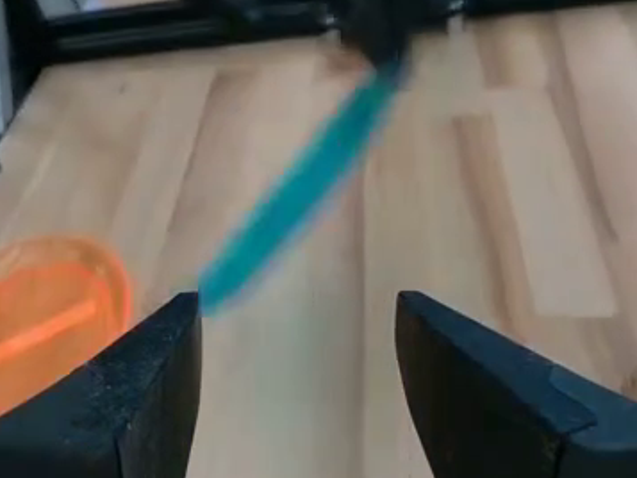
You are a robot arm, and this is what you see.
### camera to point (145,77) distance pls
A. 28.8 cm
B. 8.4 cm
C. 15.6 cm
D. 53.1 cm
D

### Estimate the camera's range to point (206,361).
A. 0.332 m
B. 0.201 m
A

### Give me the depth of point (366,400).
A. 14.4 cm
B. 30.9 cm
B

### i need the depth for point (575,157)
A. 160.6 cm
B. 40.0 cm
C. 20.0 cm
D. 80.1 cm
B

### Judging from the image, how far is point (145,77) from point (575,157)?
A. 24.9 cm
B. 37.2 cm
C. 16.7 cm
B

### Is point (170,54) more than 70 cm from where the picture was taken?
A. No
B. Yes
A

